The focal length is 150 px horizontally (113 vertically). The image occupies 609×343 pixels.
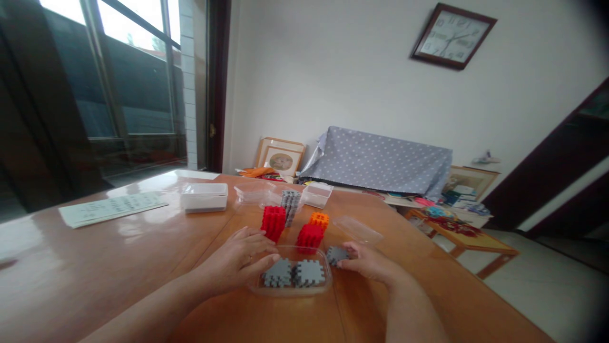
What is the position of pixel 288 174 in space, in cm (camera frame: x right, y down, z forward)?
(-19.2, -1.6, 162.0)

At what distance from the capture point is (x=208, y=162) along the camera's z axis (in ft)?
4.845

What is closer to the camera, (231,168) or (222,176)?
(222,176)

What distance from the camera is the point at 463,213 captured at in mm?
1719

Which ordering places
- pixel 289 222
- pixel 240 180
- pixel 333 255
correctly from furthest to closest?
pixel 240 180 > pixel 289 222 > pixel 333 255

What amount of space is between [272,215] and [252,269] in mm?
139

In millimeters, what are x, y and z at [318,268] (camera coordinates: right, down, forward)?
(26, 266, 328)

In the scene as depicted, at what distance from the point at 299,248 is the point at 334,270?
11.1 cm

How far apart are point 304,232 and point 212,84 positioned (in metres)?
1.557

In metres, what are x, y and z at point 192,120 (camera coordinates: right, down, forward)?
(-0.997, -0.650, 1.336)

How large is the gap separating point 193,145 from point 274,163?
0.780m

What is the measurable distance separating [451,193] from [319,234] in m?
2.520

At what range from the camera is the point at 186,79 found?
1155 mm

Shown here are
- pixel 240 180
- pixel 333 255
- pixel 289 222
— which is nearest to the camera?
pixel 333 255

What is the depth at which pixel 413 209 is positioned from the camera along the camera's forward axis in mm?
1579

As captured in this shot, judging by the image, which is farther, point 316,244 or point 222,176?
point 222,176

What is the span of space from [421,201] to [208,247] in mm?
2064

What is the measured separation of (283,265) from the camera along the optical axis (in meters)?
0.332

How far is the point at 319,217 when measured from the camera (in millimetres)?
467

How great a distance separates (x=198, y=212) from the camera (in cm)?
51.7

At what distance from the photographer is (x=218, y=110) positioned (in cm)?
126.7

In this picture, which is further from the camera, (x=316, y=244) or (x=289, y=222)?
(x=289, y=222)

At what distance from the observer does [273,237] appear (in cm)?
39.3
